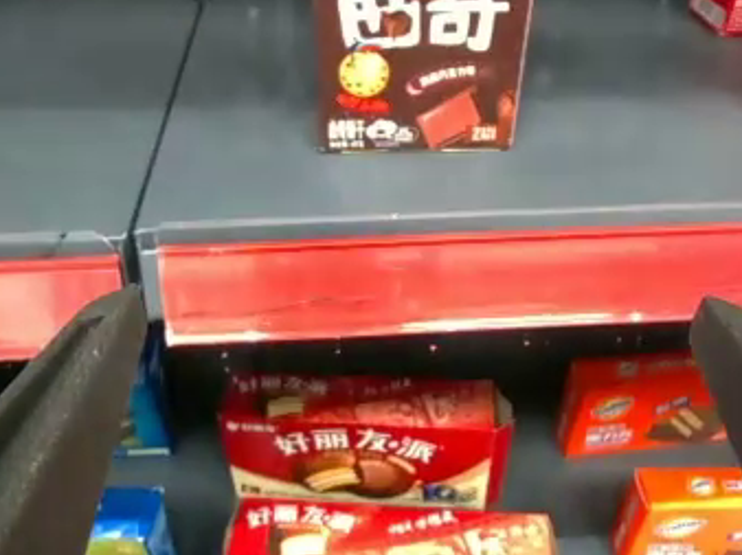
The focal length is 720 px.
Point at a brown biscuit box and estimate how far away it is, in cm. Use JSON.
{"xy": [422, 3], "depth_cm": 29.6}
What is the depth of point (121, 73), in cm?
42.1
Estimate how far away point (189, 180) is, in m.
0.325
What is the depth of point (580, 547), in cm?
65.3
